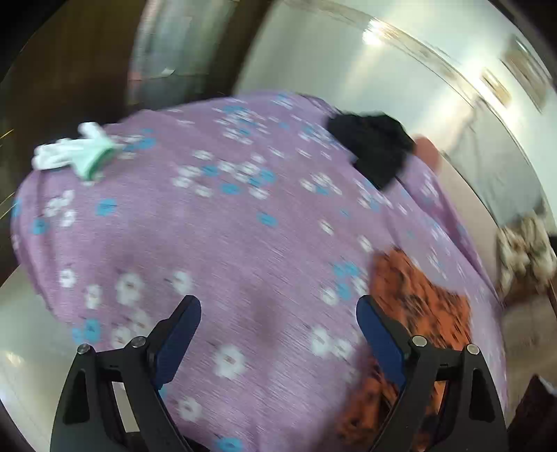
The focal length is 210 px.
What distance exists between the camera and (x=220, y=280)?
172mm

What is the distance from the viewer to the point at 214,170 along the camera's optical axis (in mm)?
253

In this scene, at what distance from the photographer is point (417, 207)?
1.670 feet

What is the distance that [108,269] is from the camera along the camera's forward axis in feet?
0.446

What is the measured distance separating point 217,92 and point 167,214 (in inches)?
34.19

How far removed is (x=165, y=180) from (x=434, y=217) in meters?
0.679

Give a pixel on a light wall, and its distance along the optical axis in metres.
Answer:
[348,70], 0.659 metres

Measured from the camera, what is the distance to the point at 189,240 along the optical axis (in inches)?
7.12

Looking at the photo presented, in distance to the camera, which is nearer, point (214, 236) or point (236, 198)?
point (214, 236)

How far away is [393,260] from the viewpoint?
25.3 centimetres

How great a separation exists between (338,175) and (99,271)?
1.328 feet

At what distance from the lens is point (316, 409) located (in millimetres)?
133

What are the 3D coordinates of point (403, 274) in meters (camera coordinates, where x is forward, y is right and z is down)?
(0.224, 0.149, 0.042)

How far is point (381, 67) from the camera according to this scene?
58.6 cm

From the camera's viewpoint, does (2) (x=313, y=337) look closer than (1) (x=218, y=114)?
Yes

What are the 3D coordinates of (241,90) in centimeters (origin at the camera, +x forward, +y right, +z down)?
(87.0, -18.1, -73.6)

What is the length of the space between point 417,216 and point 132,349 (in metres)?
0.609

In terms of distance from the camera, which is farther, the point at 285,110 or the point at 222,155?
the point at 285,110
